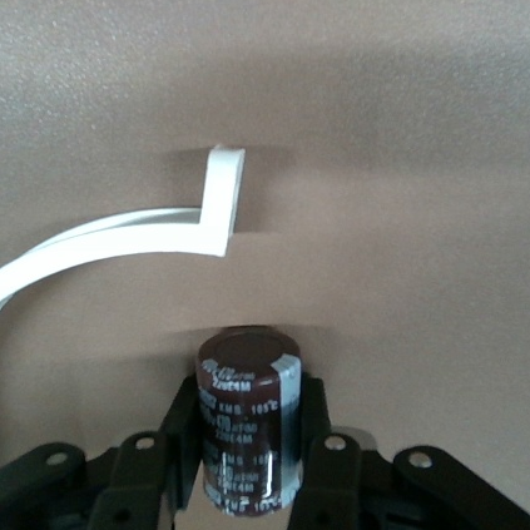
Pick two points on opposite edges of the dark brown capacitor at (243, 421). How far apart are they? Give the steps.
True size ~ 2.6 cm
Endpoints: (203, 421), (298, 421)
Size in the image = 298 - 203 = 95 px
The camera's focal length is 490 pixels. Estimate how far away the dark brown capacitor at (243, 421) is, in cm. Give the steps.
Distance = focal length * true size / size in the image = 490 * 2.6 / 95 = 13.4 cm
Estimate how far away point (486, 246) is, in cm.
14.7
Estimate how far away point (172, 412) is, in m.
0.136
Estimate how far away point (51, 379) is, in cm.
15.4
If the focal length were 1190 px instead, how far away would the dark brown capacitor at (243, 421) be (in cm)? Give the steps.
Distance = focal length * true size / size in the image = 1190 * 2.6 / 95 = 32.6 cm
